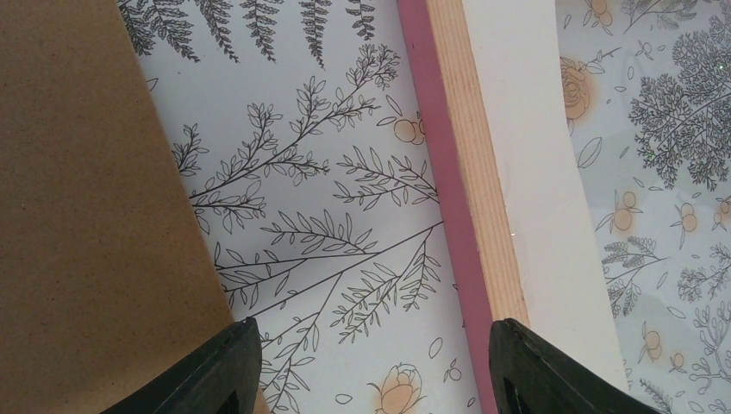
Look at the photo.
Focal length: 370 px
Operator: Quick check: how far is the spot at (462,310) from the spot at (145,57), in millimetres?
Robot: It comes to 145 mm.
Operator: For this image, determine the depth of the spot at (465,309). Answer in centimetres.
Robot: 14.6 cm, roughly.
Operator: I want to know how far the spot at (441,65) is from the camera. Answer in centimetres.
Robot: I'd estimate 13.2 cm.
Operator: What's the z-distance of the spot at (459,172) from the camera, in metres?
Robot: Maybe 0.133 m.
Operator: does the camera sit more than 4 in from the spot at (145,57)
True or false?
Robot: true
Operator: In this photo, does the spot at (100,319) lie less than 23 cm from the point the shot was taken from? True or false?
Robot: true
